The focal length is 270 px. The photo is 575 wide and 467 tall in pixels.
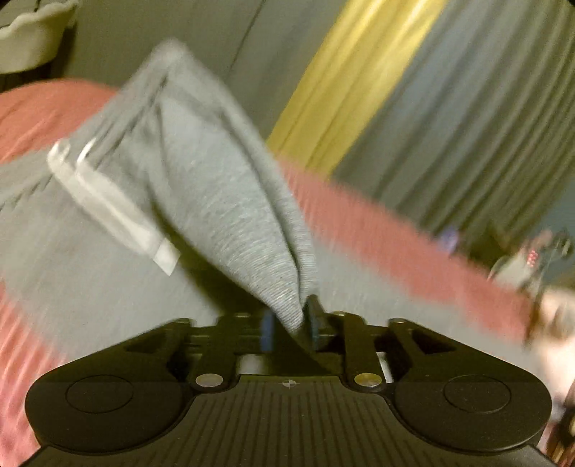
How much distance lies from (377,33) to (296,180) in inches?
33.93

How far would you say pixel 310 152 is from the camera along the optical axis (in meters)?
1.193

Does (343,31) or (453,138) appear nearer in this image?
(343,31)

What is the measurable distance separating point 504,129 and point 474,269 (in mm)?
920

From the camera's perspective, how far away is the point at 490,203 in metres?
1.306

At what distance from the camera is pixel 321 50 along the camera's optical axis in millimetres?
914

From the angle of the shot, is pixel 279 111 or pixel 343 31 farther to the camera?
pixel 279 111

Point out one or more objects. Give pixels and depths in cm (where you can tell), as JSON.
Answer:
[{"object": "blurred white strip", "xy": [107, 200]}, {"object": "yellow panel", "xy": [352, 79], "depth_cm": 98.2}, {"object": "red bedspread", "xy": [395, 236], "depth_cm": 56.0}, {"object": "grey knit pants", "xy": [223, 200]}]

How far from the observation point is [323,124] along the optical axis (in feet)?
3.640

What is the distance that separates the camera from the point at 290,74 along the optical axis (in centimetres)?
98.4

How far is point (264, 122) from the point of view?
1123 mm

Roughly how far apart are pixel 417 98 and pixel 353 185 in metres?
0.544

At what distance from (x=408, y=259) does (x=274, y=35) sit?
97.9 cm

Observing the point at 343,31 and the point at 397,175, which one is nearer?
the point at 343,31

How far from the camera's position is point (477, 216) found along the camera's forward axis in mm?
1361

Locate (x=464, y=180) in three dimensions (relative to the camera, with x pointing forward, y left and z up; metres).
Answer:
(1.230, -0.973, 0.303)

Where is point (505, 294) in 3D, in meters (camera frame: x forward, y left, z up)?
(0.686, -0.749, -0.202)

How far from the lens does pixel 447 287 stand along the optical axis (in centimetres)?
52.4
